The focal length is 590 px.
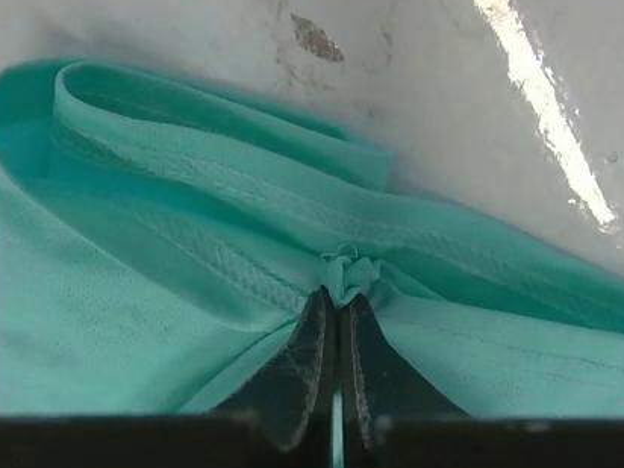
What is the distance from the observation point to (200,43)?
0.130 metres

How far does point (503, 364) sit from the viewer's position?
153mm

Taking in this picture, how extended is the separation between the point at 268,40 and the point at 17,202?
0.253 ft

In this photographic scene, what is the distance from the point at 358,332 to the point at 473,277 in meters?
0.047

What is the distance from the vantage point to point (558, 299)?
146mm

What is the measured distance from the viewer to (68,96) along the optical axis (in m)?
0.132

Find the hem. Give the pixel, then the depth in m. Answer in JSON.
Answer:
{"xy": [235, 270], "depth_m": 0.154}

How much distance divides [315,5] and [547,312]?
93mm

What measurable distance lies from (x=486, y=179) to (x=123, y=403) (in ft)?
0.412

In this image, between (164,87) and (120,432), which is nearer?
(120,432)

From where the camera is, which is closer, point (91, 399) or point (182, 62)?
point (182, 62)

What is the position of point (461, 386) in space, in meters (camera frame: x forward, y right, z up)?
(0.156, 0.040, -0.041)

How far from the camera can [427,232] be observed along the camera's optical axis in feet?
0.468

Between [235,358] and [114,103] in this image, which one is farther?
[235,358]

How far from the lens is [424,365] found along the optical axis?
15.4 cm

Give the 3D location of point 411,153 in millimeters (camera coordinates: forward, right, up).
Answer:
(136, 23, 19)

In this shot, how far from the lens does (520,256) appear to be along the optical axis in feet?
0.468

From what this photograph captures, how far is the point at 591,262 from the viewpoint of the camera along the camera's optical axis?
0.471 feet
